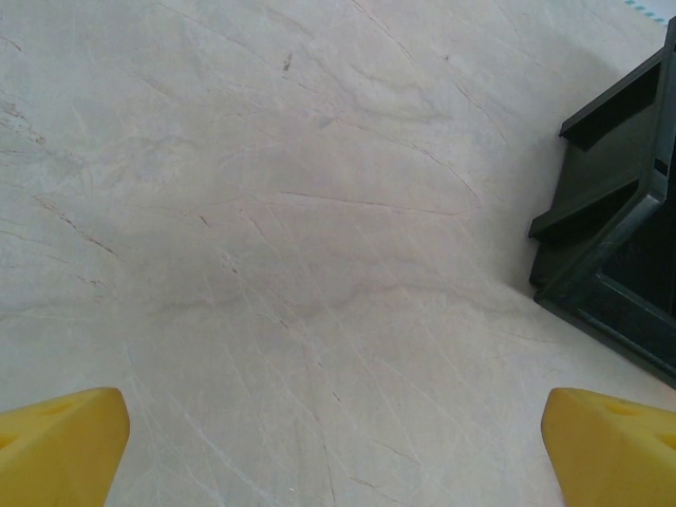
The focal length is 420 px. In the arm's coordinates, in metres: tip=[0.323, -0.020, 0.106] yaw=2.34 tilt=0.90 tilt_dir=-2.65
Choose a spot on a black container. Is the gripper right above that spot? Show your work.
Black container: at (602, 298)
Spot straight below the gripper: (264, 420)
Error right in the image ≈ 0.146 m
Error up in the image ≈ 0.052 m
Image right, in the arm's axes = (cos(yaw), sin(yaw)) = (cos(2.34), sin(2.34)) = (-0.696, 0.718)
Image up, in the arm's axes = (-sin(yaw), cos(yaw)) = (-0.718, -0.696)
Move = error right × image right + error up × image up = 0.146 × (-0.696, 0.718) + 0.052 × (-0.718, -0.696) = (-0.139, 0.069) m
New position = tip + move = (0.323, -0.020) + (-0.139, 0.069) = (0.184, 0.049) m
Distance to move = √((-0.139)² + 0.069²) = 0.155 m
Lined up (within 0.02 m)? 0.155 ≥ 0.02, so no
